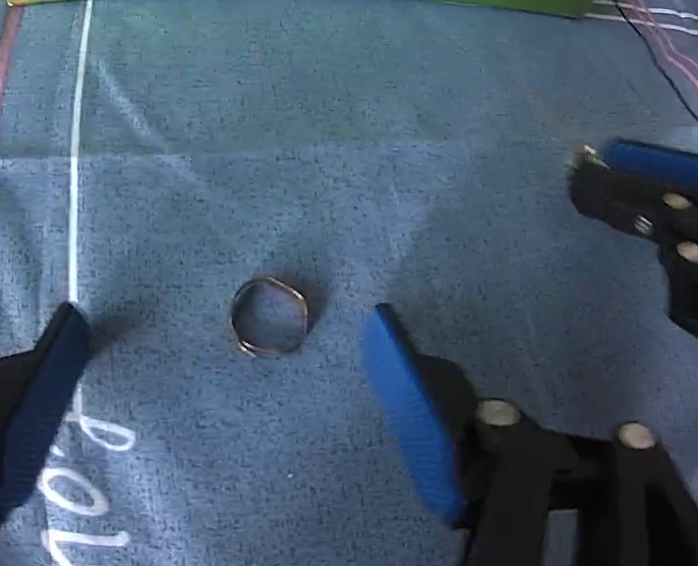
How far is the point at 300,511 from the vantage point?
116mm

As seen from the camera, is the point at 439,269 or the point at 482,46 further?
the point at 482,46

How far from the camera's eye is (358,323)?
137mm

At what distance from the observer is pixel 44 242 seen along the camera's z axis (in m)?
0.121

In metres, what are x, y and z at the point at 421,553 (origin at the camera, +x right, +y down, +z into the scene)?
(0.022, 0.070, 0.119)

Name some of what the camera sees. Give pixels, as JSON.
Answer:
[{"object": "thin wavy ring", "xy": [269, 327]}]

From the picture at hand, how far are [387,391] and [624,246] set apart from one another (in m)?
0.118

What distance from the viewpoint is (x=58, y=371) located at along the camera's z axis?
3.54 inches

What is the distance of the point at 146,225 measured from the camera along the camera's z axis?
0.130m

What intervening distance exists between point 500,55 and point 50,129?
175 mm

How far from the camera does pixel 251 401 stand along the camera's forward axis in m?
0.122

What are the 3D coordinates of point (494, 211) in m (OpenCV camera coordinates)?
(0.048, -0.021, 0.162)

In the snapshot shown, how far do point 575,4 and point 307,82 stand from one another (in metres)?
0.156

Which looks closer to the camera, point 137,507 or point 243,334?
point 137,507

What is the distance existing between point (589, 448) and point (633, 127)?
17.5 cm

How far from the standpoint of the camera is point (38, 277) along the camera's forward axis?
11.7cm

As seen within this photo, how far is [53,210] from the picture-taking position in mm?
124

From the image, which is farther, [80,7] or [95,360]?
[80,7]
